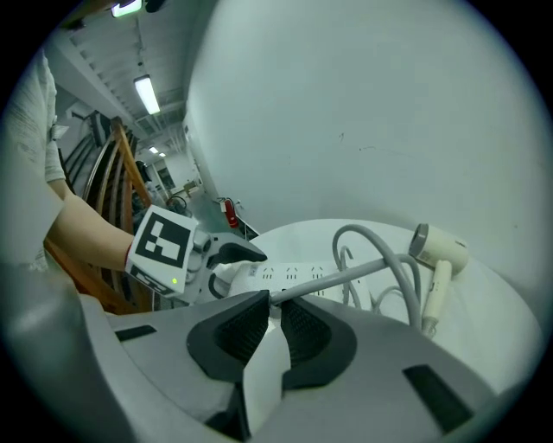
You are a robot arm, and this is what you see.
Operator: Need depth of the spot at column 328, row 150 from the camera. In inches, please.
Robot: 14.4
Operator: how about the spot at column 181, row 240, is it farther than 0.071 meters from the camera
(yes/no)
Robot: yes
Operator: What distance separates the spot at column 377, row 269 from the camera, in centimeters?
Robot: 7.0
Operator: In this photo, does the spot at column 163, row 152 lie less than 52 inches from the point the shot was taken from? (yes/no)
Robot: no
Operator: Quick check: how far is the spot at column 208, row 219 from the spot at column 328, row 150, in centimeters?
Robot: 254.6
